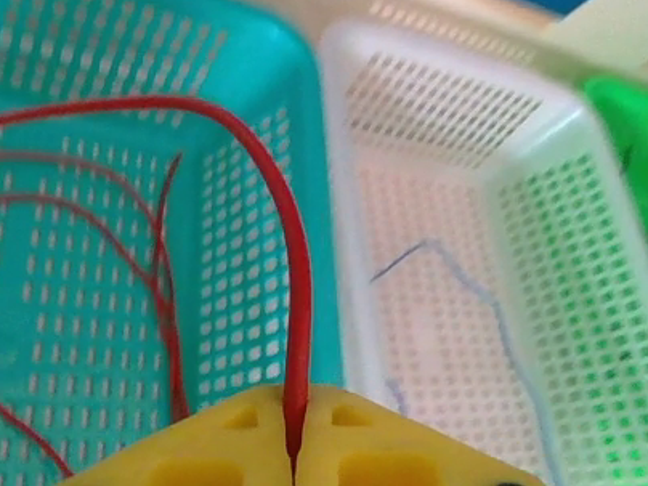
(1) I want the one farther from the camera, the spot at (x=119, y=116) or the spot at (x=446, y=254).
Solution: The spot at (x=446, y=254).
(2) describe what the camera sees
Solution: A yellow gripper holds a red cable over a teal perforated basket with more red cables in it, next to a white basket containing blue-grey cable, with something bright green at the right edge.
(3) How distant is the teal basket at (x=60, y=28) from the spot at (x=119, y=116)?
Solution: Roughly 6.8 centimetres.
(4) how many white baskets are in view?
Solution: There is one white basket.
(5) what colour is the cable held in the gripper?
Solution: The cable in the gripper is red.
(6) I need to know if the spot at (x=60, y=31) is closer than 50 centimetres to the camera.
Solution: Yes.
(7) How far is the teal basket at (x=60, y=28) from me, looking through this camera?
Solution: Roughly 31.5 centimetres.
